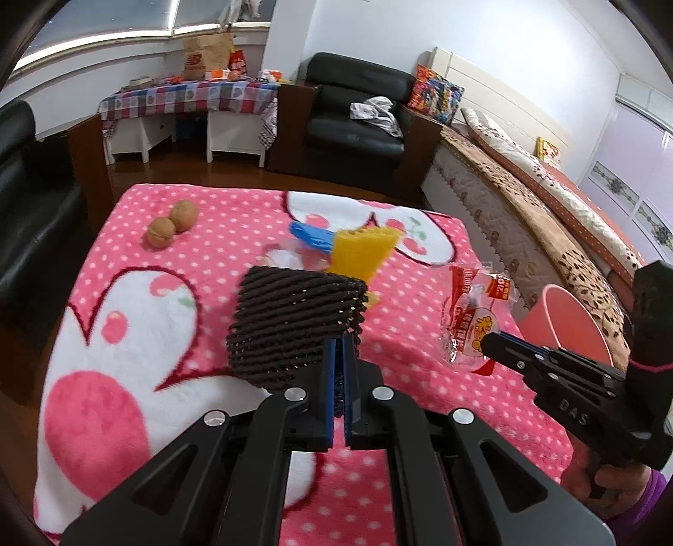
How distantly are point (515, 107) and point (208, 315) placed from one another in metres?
2.487

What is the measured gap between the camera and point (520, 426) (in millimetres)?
171

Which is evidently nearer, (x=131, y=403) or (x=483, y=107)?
(x=131, y=403)

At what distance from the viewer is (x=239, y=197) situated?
30.4 cm

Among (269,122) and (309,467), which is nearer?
(309,467)

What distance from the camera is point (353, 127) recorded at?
1240 millimetres

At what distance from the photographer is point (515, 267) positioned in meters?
0.696

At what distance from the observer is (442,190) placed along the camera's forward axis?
1.226 meters

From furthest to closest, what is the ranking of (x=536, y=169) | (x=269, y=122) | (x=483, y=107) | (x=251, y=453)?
(x=483, y=107) > (x=269, y=122) > (x=536, y=169) > (x=251, y=453)

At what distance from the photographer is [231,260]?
0.246 metres

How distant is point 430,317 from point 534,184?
41.38 inches

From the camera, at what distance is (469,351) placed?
17.2 centimetres

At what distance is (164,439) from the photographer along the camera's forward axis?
0.120 m

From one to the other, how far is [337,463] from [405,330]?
140 millimetres

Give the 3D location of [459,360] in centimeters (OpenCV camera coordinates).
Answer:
(9.3, 6.4, 17.3)

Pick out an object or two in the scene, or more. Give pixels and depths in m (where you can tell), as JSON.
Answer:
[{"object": "tabletop", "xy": [126, 294], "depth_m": 0.182}, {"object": "black foam net", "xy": [294, 323]}]

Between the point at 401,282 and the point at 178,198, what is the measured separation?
295 mm

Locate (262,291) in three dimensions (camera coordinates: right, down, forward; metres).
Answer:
(-0.045, 0.009, 0.150)
